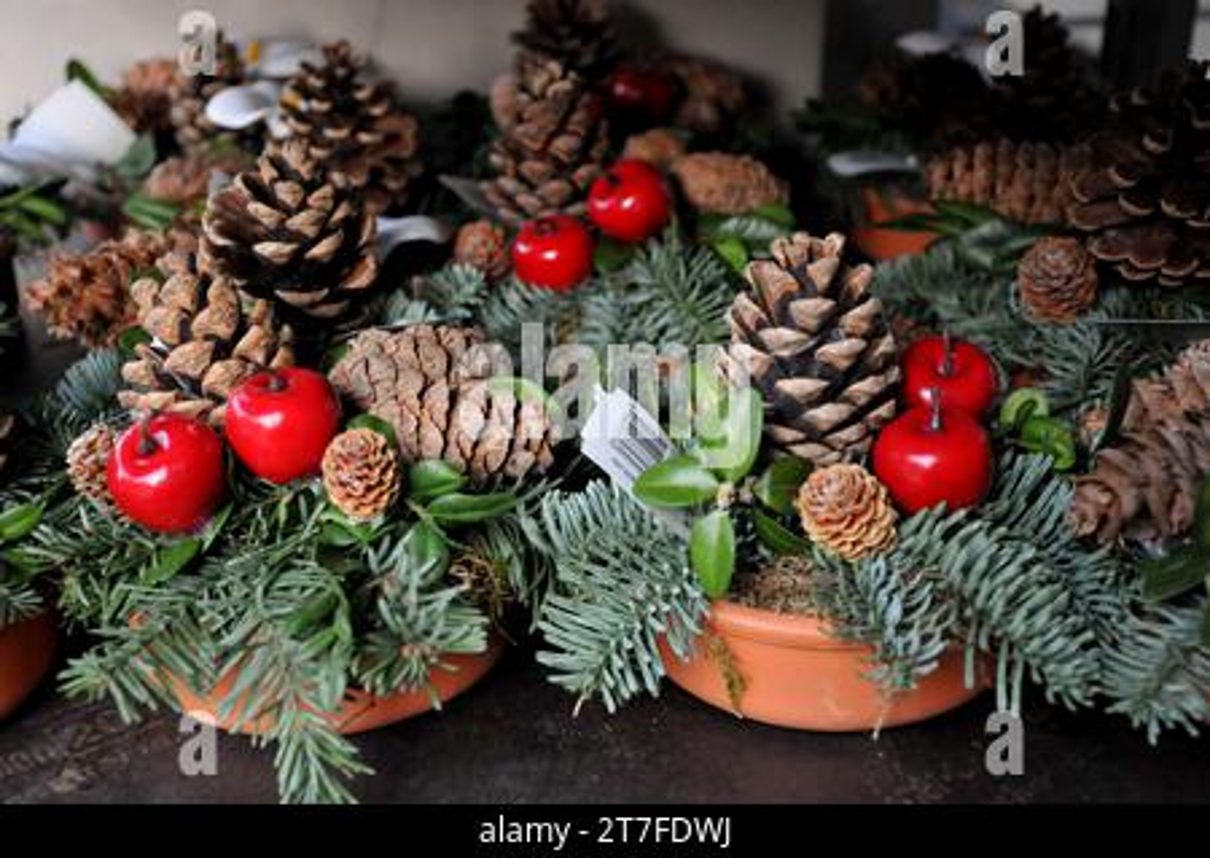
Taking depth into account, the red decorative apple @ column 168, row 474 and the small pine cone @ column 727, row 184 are 0.468 m apart.
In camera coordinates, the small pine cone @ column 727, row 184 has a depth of 1.181 m.
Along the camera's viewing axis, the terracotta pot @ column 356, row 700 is 0.840 m out.
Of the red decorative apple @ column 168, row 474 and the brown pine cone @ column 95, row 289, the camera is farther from the brown pine cone.
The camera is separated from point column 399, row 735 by 0.873 m.
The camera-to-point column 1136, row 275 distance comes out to 1.048 m.
